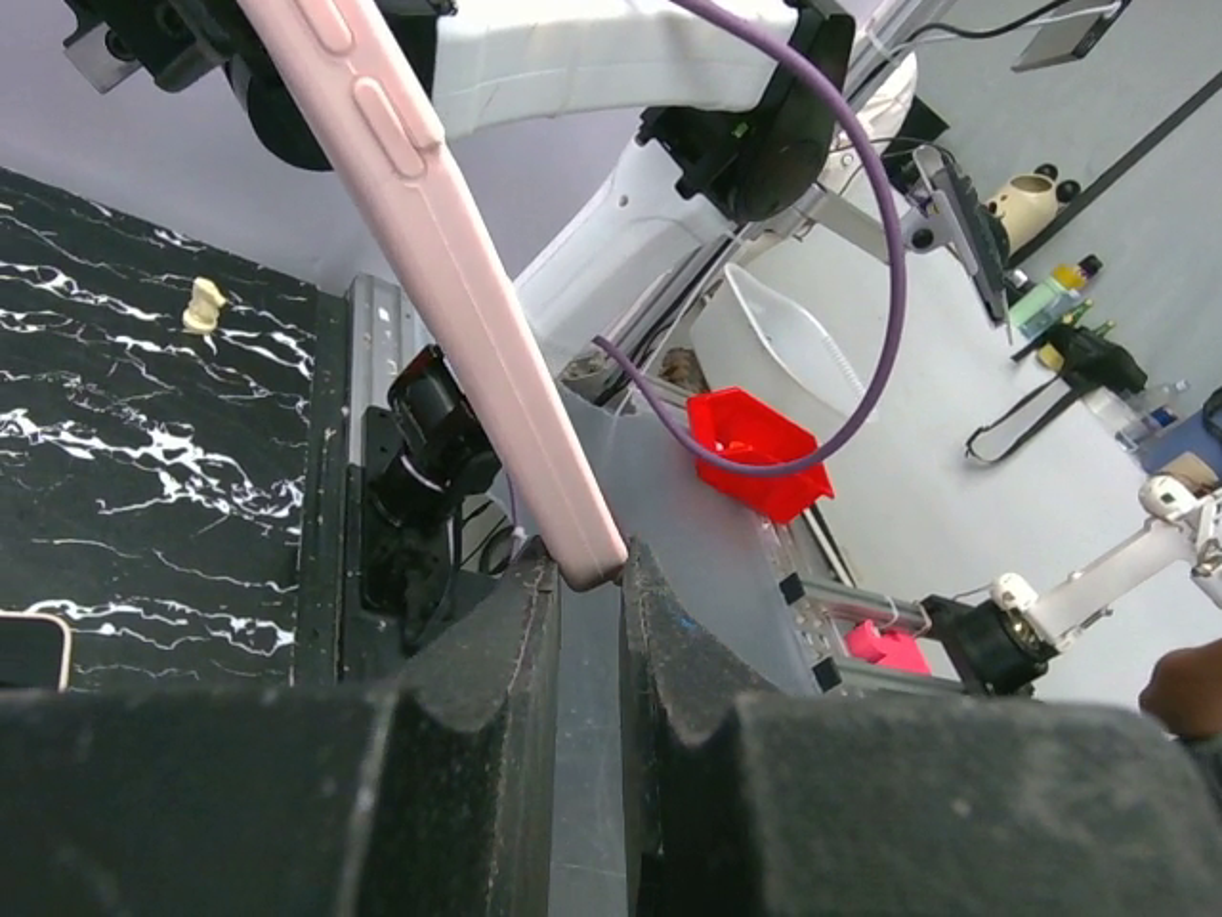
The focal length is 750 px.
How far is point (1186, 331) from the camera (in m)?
2.213
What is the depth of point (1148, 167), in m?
2.381
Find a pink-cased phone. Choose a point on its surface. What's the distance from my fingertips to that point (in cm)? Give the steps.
Where the fingertips would meet: pixel (587, 556), depth ≈ 14.9 cm
Pink-cased phone: pixel (363, 100), depth ≈ 9.8 cm
Forward = object depth − fingertip depth = 9.8 − 14.9 = -5.1 cm
Right of the fingertips ≈ -2.9 cm
Down from the fingertips ≈ -6.6 cm
Distance = √(forward² + right² + down²) = √((-5.1)² + (-2.9)² + (-6.6)²) = 8.8 cm
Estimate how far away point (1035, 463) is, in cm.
213.5
